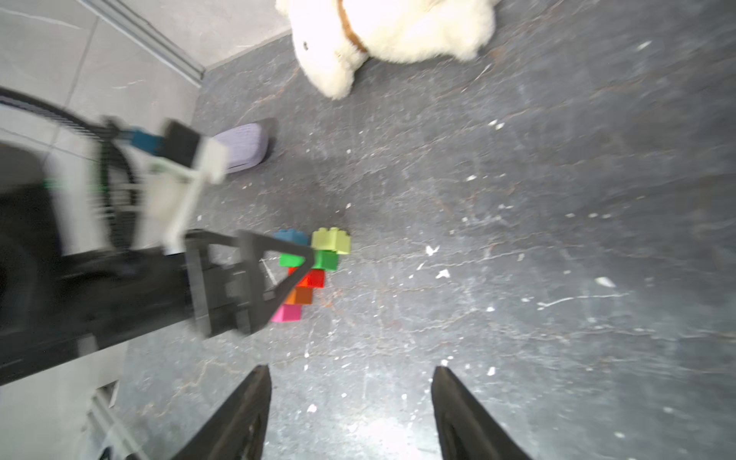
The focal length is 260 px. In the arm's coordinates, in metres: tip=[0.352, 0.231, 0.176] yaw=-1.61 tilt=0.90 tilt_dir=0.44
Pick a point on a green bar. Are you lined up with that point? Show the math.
Green bar: pixel (327, 262)
Going straight down, the gripper lands at: (447, 343)
Gap right in the picture ≈ -0.117 m
Gap up in the picture ≈ 0.074 m
Picture right, in the arm's axes = (cos(yaw), sin(yaw)) = (cos(-1.61), sin(-1.61)) = (-0.039, -0.999)
Picture up, in the arm's axes = (-sin(yaw), cos(yaw)) = (0.999, -0.039)
Move = gap right × picture right + gap up × picture up = -0.117 × (-0.039, -0.999) + 0.074 × (0.999, -0.039) = (0.078, 0.114) m
New position = tip + move = (0.352, 0.231) + (0.078, 0.114) = (0.430, 0.345) m
Length of the move = √(0.078² + 0.114²) = 0.138 m
Lined up (within 0.02 m)? 0.138 ≥ 0.02, so no
